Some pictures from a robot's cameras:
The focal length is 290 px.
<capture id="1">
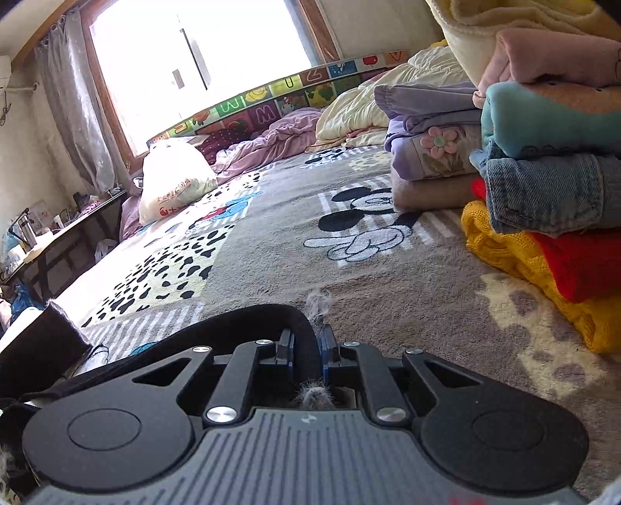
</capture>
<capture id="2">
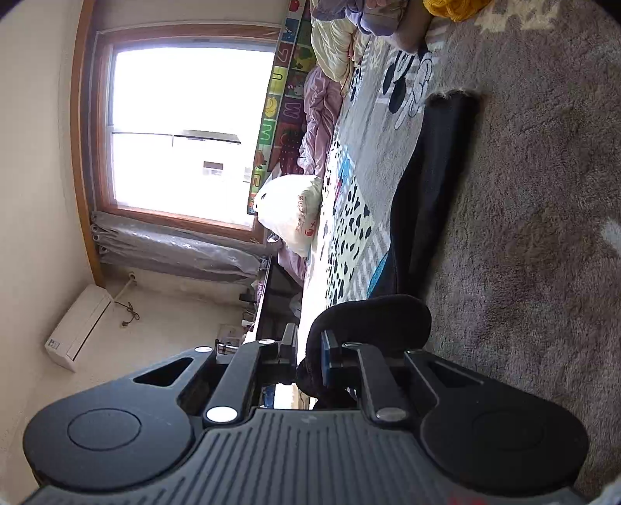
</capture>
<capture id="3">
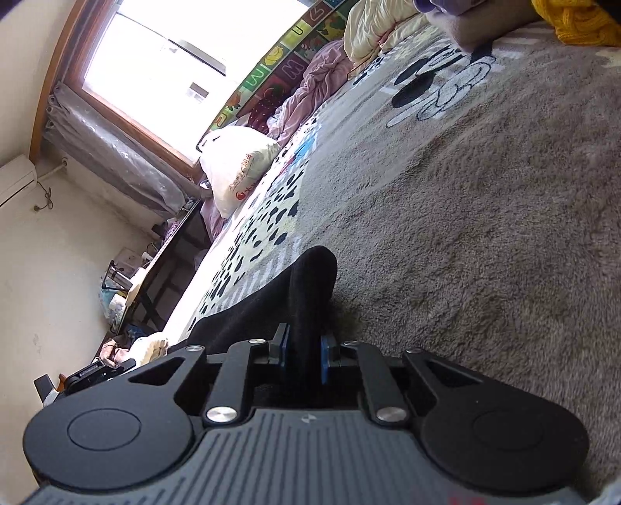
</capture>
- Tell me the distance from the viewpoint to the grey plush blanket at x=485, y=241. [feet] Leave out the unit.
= 0.3
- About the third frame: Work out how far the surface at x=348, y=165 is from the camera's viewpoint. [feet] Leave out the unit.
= 1.0
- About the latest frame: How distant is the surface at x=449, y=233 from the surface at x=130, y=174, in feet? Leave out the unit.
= 6.9
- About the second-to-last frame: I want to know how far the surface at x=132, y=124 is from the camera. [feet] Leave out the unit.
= 5.6
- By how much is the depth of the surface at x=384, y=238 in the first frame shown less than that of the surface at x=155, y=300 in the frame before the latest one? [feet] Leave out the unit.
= 6.8
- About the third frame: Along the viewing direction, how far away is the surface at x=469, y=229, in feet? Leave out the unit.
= 0.4
